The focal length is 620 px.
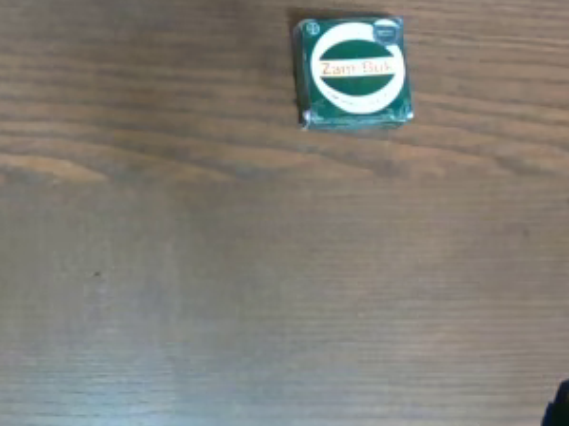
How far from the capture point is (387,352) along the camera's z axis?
0.370m

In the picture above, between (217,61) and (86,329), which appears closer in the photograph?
(86,329)

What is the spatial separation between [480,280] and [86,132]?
0.253 meters

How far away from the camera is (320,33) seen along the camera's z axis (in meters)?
0.363

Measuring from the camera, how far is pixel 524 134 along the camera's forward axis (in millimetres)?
403

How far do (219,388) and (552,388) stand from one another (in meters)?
0.200

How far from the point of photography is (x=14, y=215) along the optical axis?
34.5cm

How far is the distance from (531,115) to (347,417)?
223mm

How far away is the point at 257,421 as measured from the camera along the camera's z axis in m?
0.353

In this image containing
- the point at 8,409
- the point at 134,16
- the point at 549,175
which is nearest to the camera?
the point at 8,409

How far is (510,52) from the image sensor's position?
1.346 feet

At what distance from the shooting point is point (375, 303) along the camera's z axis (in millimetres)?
373

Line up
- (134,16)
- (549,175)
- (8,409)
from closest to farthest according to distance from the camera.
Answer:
(8,409) < (134,16) < (549,175)

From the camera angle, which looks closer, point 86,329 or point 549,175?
point 86,329

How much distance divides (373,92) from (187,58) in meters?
0.115

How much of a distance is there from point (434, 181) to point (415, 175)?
0.013 m

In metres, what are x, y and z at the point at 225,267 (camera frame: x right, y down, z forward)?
(-0.035, 0.032, 0.361)

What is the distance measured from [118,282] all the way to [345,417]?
15.2 cm

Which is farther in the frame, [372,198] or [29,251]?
[372,198]

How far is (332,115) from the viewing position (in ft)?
1.177

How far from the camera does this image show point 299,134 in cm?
37.9

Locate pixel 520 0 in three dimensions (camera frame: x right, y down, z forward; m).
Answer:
(0.156, -0.141, 0.417)

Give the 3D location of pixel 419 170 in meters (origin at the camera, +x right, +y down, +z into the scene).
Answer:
(0.083, -0.027, 0.389)
